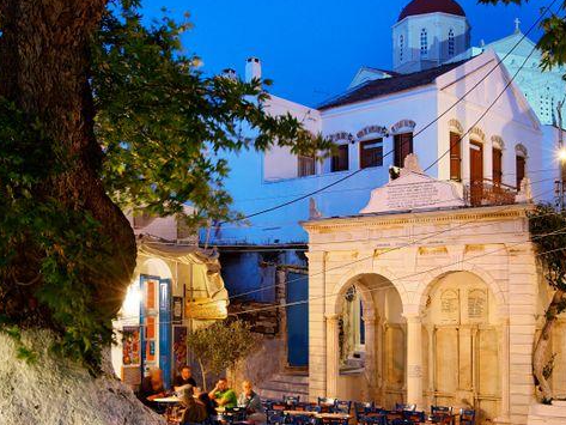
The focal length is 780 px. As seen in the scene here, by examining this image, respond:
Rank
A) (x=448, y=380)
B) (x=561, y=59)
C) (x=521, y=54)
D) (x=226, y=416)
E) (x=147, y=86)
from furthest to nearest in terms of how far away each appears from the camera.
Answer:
(x=521, y=54) > (x=448, y=380) > (x=226, y=416) > (x=147, y=86) > (x=561, y=59)

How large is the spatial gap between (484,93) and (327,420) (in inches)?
613

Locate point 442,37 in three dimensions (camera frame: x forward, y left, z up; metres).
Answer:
(34.79, -6.96, 7.59)

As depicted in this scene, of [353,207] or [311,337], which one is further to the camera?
[353,207]

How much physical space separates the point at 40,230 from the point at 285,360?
67.0 ft

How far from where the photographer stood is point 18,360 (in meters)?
6.93

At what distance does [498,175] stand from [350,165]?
4.97 metres

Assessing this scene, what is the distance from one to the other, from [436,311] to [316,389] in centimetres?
387

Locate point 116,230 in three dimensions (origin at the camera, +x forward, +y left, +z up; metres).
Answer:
(7.13, 1.52, -0.17)

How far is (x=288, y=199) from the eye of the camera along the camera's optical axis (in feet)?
93.4

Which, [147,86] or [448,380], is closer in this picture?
[147,86]

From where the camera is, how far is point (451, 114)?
25.1 metres

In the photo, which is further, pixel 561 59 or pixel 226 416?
pixel 226 416

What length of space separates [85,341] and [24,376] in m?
1.10

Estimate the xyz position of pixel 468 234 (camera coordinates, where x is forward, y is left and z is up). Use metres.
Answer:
(18.66, -4.44, -0.53)

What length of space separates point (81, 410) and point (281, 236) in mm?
21465

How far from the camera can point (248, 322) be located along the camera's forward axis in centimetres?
2583

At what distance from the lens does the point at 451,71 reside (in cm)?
2537

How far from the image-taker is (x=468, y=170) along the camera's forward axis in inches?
997

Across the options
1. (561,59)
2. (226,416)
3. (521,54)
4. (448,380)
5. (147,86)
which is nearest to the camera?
(561,59)

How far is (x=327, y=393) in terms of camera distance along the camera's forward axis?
2002 cm

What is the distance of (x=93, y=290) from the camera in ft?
22.6

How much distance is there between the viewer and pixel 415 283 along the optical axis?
63.1 ft
